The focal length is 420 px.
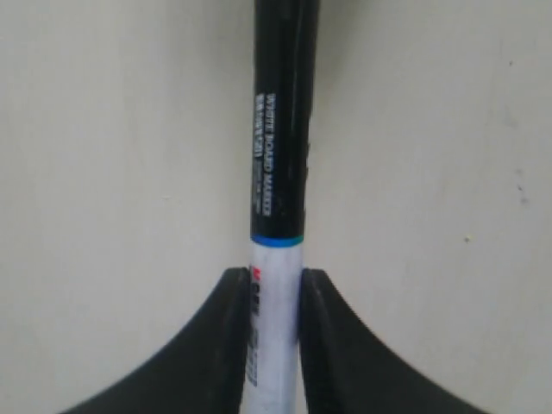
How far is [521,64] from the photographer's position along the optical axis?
0.126m

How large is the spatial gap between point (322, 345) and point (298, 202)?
0.036 metres

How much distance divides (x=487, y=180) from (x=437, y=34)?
0.051 metres

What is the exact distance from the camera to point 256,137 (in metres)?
0.103

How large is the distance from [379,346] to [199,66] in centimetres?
11.3

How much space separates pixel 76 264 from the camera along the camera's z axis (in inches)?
8.35

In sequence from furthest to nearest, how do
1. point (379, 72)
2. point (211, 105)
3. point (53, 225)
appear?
point (53, 225) > point (211, 105) > point (379, 72)

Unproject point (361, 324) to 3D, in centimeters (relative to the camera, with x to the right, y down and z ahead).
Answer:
(1.8, 2.8, 8.7)

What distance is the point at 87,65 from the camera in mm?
165

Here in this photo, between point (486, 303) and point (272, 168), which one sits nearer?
point (272, 168)

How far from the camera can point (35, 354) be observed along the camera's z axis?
252mm

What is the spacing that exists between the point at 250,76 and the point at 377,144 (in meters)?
0.050

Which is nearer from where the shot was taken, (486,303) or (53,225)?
(486,303)

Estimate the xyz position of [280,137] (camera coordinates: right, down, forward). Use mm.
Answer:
(1, -12, 100)

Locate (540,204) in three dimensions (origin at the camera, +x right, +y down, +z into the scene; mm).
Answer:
(87, 6, 141)

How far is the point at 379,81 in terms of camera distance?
13.9 cm

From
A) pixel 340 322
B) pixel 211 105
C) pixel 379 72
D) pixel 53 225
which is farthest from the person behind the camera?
pixel 53 225

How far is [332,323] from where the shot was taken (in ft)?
0.284

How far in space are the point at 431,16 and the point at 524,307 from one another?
0.357ft

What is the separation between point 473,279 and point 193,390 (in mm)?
128

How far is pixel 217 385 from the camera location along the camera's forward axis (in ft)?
0.212

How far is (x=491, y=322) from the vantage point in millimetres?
163

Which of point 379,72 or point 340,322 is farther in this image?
point 379,72
